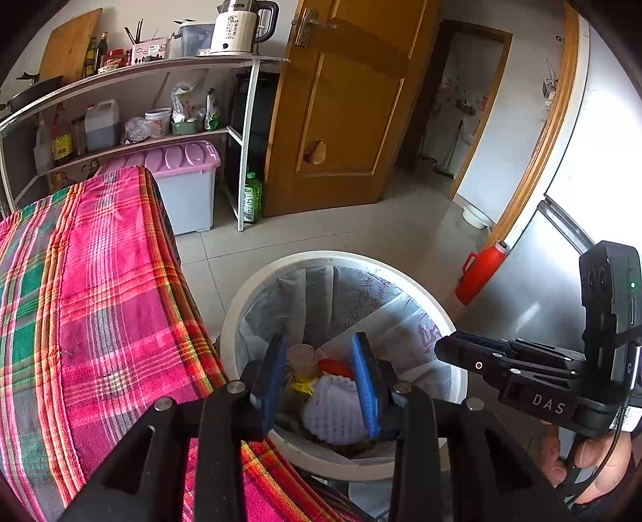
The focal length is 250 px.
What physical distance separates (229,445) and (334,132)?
3.840 feet

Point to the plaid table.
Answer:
(92,305)

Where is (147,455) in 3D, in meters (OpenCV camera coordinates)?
(-0.049, 0.051, 0.044)

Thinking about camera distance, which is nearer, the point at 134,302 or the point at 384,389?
the point at 384,389

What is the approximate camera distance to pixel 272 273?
248 mm

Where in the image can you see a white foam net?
[335, 406]

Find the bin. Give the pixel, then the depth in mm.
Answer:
(437, 313), 260 mm

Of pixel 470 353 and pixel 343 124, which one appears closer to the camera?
pixel 470 353

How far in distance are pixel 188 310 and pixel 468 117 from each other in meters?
3.795

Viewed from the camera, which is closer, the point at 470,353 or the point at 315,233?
the point at 470,353

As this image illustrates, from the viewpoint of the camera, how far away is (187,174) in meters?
0.740

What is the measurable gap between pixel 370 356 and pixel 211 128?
113.3 centimetres

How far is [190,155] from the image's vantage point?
794mm

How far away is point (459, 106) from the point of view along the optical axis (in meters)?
2.272

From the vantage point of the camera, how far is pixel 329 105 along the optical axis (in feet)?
2.848

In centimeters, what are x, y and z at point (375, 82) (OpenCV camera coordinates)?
(26.9, -90.2, 86.3)

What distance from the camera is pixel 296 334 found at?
0.338 metres

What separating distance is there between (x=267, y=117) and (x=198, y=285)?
705 millimetres

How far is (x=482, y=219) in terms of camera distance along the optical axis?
1.725m

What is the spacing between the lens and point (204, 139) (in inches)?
37.06
